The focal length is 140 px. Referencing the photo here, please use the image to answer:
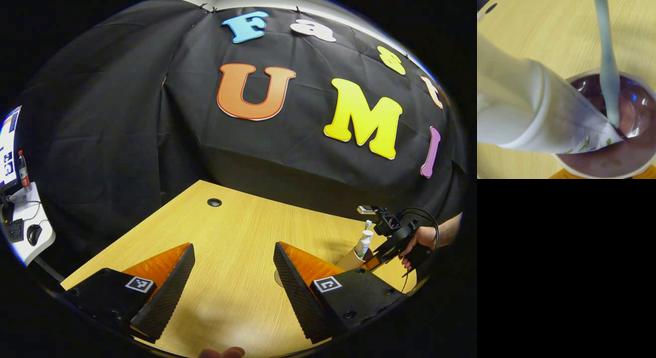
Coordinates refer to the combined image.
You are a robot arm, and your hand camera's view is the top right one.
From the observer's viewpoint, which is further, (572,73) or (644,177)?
(572,73)

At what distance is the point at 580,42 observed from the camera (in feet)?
0.627

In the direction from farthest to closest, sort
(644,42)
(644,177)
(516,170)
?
(516,170) → (644,42) → (644,177)

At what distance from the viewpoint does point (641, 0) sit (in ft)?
0.567

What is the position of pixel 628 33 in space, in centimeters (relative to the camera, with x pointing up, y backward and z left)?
(9.7, -17.1, -8.5)

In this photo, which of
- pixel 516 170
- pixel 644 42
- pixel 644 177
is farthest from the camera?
pixel 516 170

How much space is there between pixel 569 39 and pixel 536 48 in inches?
2.28

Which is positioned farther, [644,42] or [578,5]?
[578,5]

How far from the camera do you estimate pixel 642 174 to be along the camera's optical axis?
2.83 inches

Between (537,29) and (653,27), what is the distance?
0.197 metres

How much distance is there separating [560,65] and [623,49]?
9.3cm

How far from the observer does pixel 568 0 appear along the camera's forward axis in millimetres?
220

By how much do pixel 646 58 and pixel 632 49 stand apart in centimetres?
2.4

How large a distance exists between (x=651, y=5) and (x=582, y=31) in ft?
0.467

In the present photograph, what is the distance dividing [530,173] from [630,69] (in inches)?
9.80

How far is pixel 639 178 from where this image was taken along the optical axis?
68 mm

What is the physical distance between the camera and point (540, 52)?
0.687ft

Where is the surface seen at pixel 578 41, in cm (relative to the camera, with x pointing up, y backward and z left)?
(8.2, -19.2, -1.4)

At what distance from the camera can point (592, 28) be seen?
189 millimetres

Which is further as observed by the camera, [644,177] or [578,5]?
[578,5]

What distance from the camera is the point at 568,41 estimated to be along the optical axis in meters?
0.198

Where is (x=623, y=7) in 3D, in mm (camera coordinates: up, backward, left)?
(165, -181, -84)

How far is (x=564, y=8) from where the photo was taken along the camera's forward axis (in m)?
0.217
